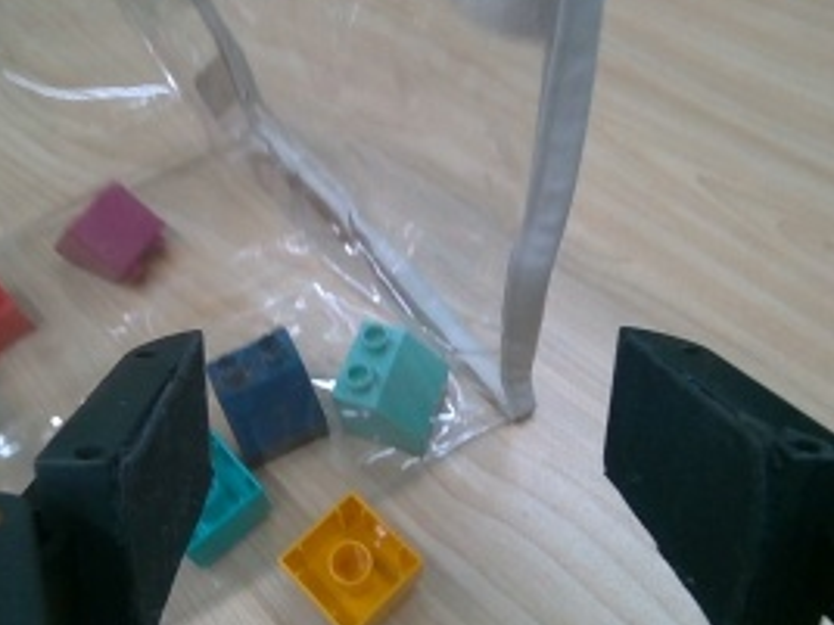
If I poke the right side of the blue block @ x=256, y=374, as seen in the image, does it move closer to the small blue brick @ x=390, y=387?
no
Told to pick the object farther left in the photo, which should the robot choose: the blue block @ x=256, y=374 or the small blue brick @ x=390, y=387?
the blue block
